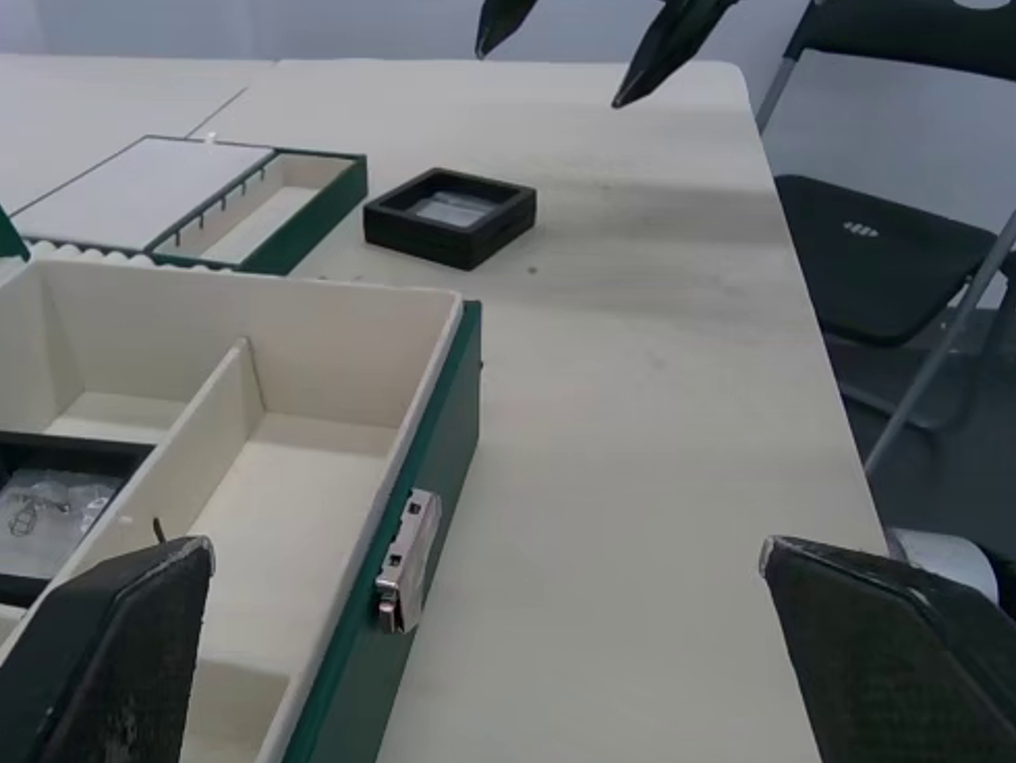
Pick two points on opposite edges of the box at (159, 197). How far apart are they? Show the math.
True size ≈ 16.1 cm
Endpoints: (58, 186), (340, 218)
Size in pixels = √((340 - 58)² + (218 - 186)²) = 284 px
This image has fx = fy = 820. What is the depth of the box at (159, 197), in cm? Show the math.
Depth = focal length × true size / size in pixels = 820 × 16.1 / 284 = 46.5 cm
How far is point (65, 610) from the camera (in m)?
0.072
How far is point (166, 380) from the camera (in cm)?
30.6
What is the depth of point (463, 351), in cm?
24.6
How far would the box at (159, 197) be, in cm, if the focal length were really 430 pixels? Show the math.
Depth = focal length × true size / size in pixels = 430 × 16.1 / 284 = 24.4 cm
